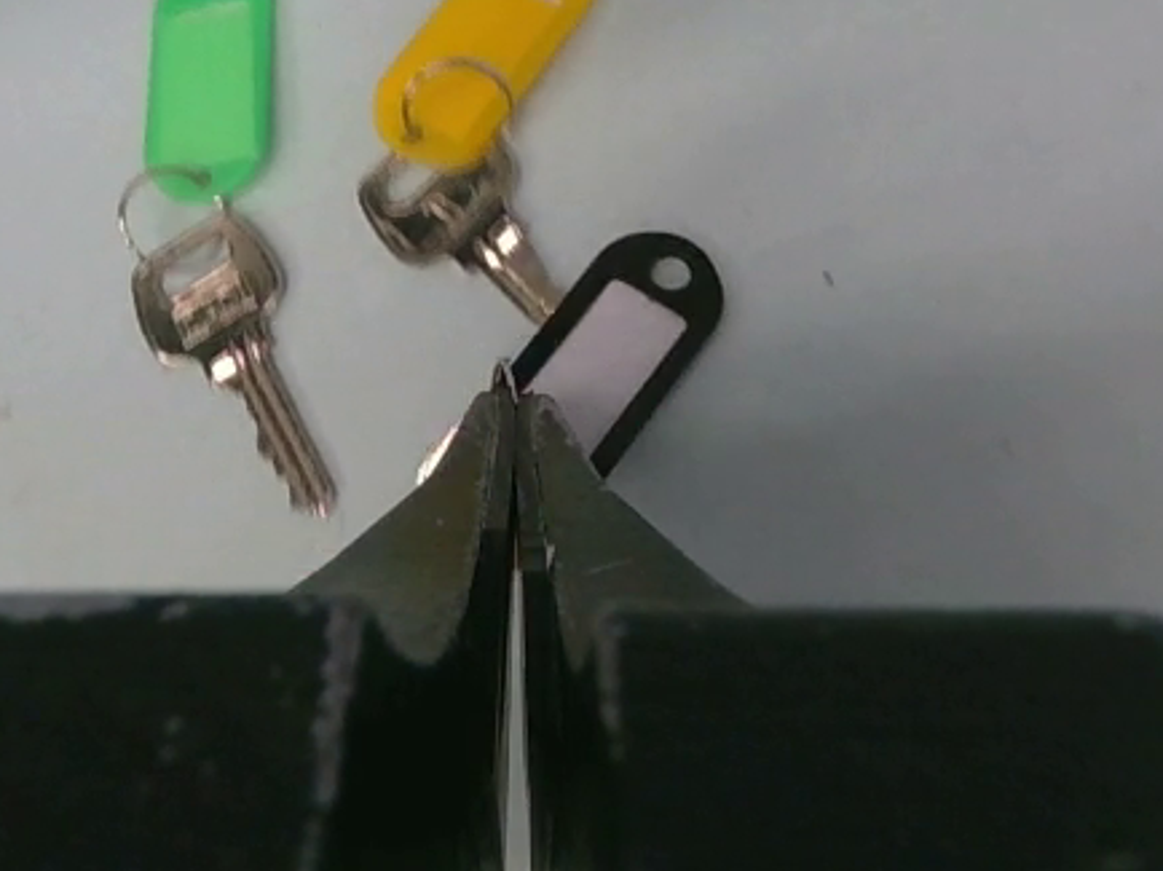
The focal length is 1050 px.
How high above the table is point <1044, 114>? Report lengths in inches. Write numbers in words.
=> zero inches
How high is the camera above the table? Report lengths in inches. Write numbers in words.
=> six inches
